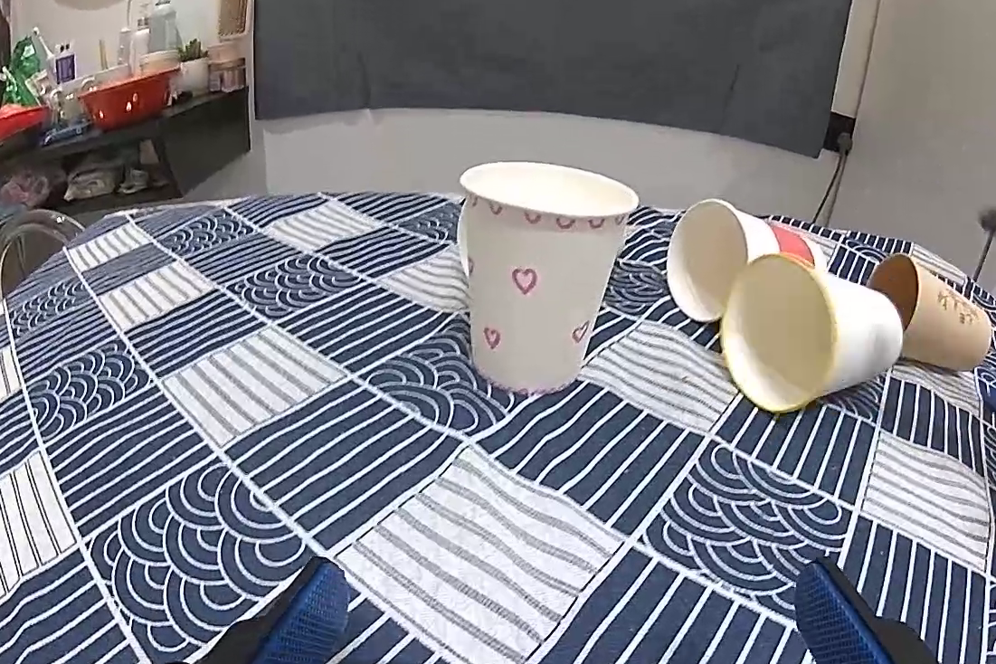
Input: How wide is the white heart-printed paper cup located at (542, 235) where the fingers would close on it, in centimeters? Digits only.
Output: 6.0
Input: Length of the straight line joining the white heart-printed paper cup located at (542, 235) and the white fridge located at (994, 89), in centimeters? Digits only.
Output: 92.7
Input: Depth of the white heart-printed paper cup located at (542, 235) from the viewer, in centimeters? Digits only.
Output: 19.9
